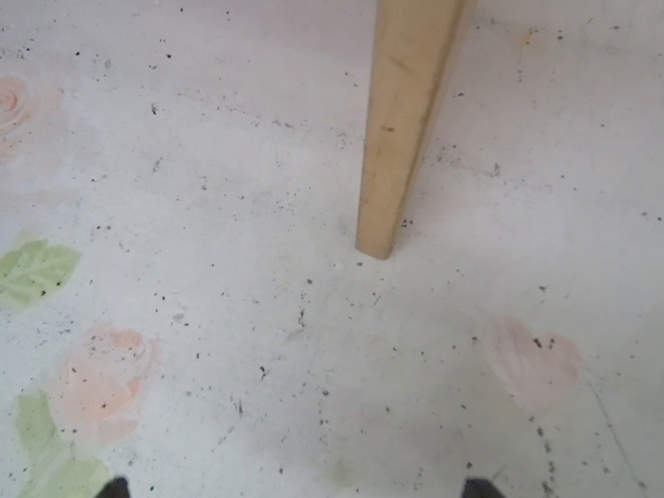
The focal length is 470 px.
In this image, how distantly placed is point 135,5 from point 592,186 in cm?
25.0

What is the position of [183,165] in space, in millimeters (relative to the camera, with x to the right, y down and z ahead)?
(-74, -38, 223)

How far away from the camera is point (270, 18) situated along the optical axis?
248 millimetres

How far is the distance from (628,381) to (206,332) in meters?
0.170

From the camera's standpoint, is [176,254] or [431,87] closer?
[431,87]

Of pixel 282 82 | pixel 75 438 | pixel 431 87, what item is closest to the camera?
pixel 431 87

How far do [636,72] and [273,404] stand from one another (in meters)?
0.222

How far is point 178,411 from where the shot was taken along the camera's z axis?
190 mm

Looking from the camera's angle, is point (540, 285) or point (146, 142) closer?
point (540, 285)

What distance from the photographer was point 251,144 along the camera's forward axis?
226 mm

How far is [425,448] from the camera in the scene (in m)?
0.186

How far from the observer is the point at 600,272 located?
206 millimetres

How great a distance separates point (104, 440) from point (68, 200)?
0.349 ft

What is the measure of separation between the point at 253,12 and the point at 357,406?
0.195 meters

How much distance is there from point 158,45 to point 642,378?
10.47 inches

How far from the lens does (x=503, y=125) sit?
22.7cm

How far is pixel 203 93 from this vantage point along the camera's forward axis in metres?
0.235

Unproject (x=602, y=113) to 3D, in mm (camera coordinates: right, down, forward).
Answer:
(124, -59, 228)

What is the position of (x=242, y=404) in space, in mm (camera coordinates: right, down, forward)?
(-38, 60, 191)

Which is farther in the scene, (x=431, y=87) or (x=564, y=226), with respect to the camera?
(x=564, y=226)

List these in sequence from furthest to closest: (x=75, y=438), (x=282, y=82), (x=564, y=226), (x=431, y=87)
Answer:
(x=282, y=82), (x=564, y=226), (x=75, y=438), (x=431, y=87)

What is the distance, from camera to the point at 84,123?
23.1 centimetres

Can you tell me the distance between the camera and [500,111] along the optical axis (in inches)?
9.01
